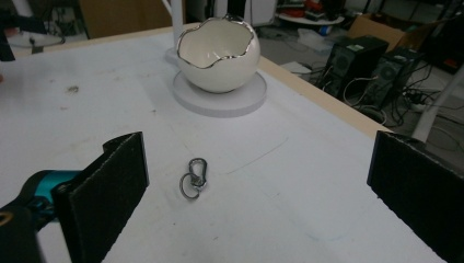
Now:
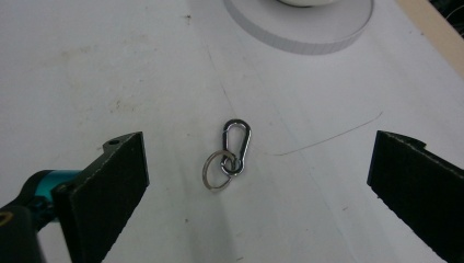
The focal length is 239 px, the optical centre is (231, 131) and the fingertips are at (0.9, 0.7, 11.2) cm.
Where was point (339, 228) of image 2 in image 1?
[278, 206]
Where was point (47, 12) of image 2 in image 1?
[58, 124]
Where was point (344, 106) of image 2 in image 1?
[263, 139]
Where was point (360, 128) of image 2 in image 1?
[277, 149]
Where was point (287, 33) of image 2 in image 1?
[218, 107]
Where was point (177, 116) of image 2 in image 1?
[156, 165]
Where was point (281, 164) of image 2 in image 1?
[231, 178]
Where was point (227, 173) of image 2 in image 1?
[196, 187]
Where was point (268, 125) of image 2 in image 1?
[218, 158]
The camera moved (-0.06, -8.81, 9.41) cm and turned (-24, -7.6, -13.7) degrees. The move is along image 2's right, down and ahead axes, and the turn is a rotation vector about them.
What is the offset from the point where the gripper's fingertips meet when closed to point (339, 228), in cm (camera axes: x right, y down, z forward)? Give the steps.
Same point in image 1: (278, 206)
Lens distortion: small
Without the rotation = (278, 206) rotated by (24, 7.6, 13.7) degrees = (302, 118)
Parallax in y = 118 - 228 = -110 px
Pixels from centre = 118 - 131 = -13 px
Depth = (focal length * move down - pixels from centre * move ahead) / parallax = (239 * (-8.81) - (-13) * 9.41) / (-110) = (-2105.59 - (-122.33)) / (-110) = -1983.26 / (-110) = 18.0 cm
Right of the camera = (x - centre x) * depth / focal length = (339 - 231) * 18.0 / 239 = 8.1 cm
Down from the camera = (y - centre y) * depth / focal length = (228 - 131) * 18.0 / 239 = 7.3 cm
From the fingertips = (right, down, depth) - fingertips = (8.1, 7.3, 18.0) - (0.9, 0.7, 11.2) = (7.2, 6.6, 6.8) cm
If I closed now, would that point be between the fingertips? no
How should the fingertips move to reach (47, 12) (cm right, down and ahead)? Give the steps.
Same point in image 1: (58, 124)
Lens distortion: small
Without the rotation = (58, 124) rotated by (24, 7.6, 13.7) degrees = (101, -19)
Parallax in x = 101 - 47 = 54 px
Pixels from centre = 101 - 231 = -130 px
Depth = (focal length * move right - pixels from centre * move ahead) / parallax = (239 * (-0.06) - (-130) * 9.41) / 54 = (-14.34 - (-1223.3)) / 54 = 1208.96 / 54 = 22.4 cm
Right of the camera: about -17.5 cm
Down from the camera: about -11.2 cm
From the fingertips = (right, down, depth) - fingertips = (-17.5, -11.2, 22.4) - (0.9, 0.7, 11.2) = (-18.4, -11.9, 11.2) cm
If I closed now, would that point be between the fingertips? no
